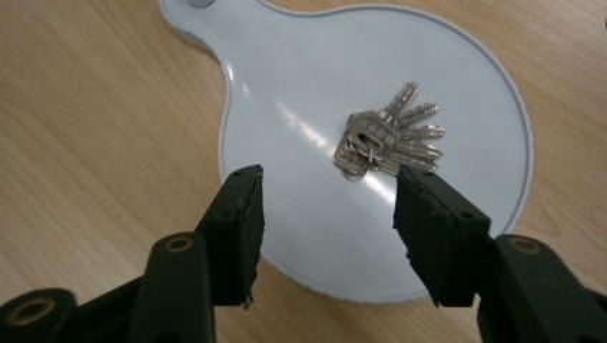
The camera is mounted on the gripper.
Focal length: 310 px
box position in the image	Not in the image.
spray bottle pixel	No spray bottle in view.
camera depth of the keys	16.9 cm.
